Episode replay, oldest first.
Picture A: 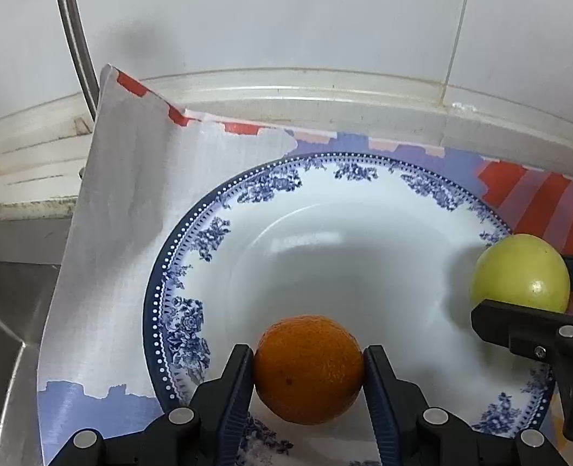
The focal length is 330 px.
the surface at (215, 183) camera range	211 mm
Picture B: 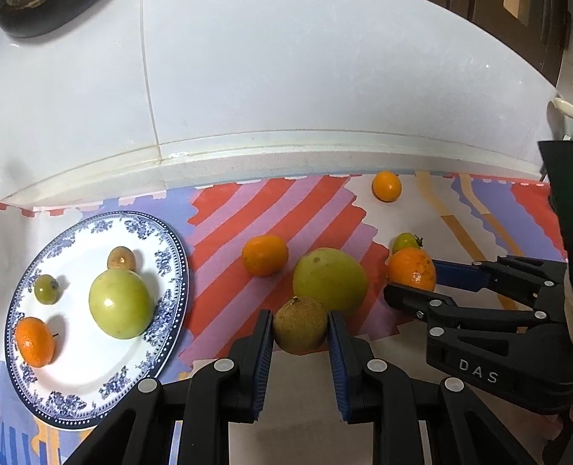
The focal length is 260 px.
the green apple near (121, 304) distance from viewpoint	133 mm
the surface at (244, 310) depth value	178 mm
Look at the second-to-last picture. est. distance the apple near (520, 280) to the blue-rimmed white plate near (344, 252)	96 mm
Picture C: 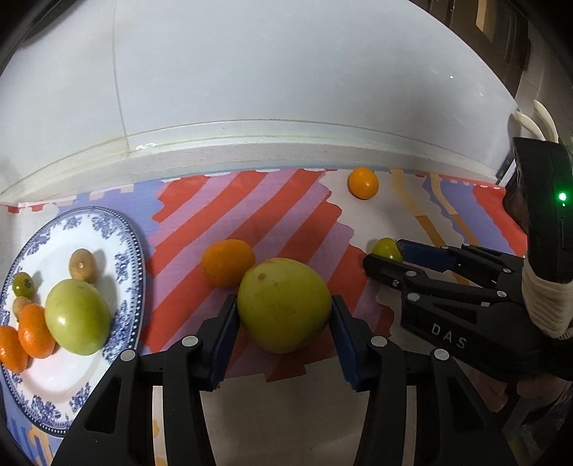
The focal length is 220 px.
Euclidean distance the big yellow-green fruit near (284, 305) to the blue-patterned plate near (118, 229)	159 mm
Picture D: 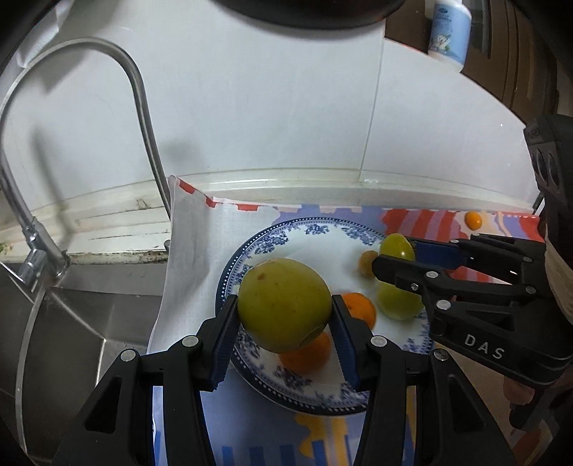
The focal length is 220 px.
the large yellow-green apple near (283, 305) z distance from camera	90 mm
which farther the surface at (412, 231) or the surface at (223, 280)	the surface at (412, 231)
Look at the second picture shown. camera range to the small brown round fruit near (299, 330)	98 mm
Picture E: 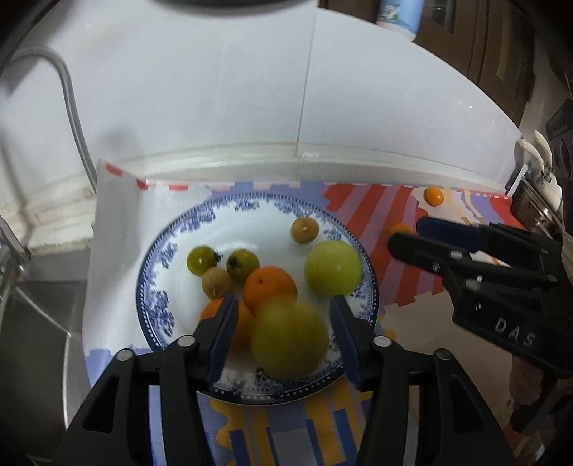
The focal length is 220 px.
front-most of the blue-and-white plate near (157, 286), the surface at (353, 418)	the surface at (353, 418)
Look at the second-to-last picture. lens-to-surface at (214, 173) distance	259 mm
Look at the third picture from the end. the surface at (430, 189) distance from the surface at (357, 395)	300 mm
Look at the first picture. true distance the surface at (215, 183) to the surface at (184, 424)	163 mm
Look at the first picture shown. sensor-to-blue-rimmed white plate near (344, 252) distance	182 mm
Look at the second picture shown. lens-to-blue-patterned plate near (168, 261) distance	194 mm
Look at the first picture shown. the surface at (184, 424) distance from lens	70 mm
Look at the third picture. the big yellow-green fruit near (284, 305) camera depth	92 mm
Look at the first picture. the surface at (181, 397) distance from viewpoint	119 mm
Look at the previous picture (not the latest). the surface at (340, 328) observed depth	90 mm
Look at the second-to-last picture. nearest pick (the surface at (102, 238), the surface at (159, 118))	the surface at (159, 118)
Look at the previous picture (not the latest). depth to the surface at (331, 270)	229 mm
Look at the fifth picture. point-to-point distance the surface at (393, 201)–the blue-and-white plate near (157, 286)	329 mm
